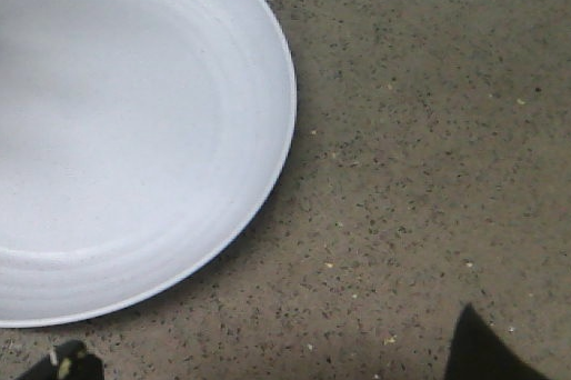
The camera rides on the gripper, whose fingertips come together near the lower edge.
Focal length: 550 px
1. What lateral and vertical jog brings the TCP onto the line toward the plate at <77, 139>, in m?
left 0.095, up 0.016
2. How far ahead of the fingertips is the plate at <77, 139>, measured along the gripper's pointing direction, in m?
0.171
